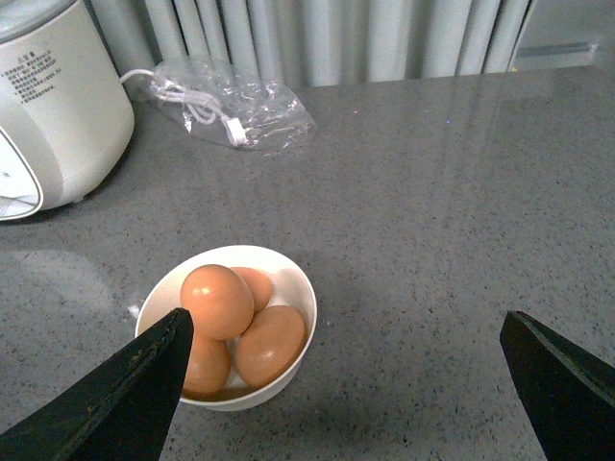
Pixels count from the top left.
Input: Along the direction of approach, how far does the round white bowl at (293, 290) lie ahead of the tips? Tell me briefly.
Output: 145 mm from the fingertips.
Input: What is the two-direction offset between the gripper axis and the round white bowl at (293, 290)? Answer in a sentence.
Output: It's 19 mm left and 104 mm down in the gripper's frame.
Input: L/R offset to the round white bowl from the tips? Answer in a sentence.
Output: My estimate is 19 mm left.
